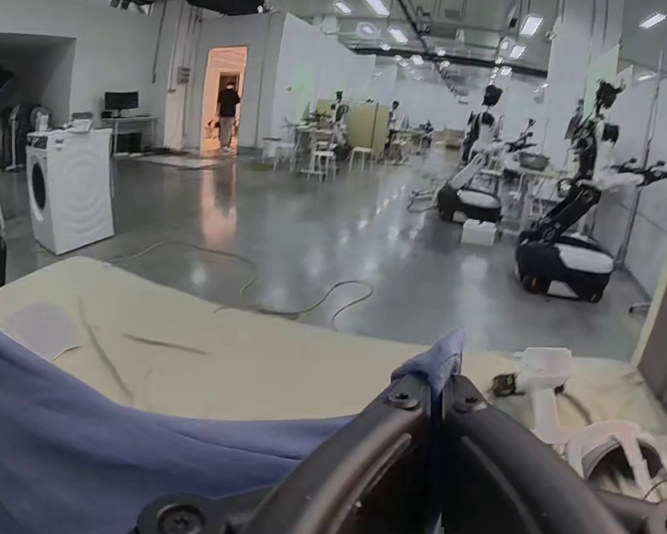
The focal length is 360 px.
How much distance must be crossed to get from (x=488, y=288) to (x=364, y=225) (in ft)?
5.107

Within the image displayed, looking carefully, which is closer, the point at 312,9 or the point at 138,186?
the point at 138,186

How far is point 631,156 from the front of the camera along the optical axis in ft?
7.856

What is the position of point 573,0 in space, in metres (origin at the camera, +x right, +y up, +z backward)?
(3.458, 4.164, -3.630)

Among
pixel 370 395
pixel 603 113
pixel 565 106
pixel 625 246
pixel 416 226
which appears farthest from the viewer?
pixel 565 106

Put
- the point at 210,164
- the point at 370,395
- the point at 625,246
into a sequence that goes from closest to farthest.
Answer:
the point at 370,395
the point at 625,246
the point at 210,164

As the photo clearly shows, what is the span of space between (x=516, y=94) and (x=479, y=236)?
13.573ft

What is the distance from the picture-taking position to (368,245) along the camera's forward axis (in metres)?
3.023

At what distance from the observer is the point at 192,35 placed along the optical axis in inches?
251.95

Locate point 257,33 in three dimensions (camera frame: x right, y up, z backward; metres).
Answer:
(-1.803, 4.461, -6.190)

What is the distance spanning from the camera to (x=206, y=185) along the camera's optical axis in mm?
4745

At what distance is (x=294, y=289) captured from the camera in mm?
2249

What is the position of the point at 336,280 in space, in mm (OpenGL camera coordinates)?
(21, -85, -2380)

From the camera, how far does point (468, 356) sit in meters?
0.860

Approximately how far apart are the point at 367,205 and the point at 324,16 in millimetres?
4983

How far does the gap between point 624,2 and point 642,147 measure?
418.3 cm

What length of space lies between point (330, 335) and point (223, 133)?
23.061ft

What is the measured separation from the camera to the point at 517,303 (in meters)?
2.089

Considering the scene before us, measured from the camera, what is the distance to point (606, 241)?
2929mm

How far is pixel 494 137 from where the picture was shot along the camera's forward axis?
3.288m

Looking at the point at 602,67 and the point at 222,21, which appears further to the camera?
the point at 222,21

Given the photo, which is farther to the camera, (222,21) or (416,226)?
(222,21)

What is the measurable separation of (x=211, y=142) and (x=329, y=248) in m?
5.571
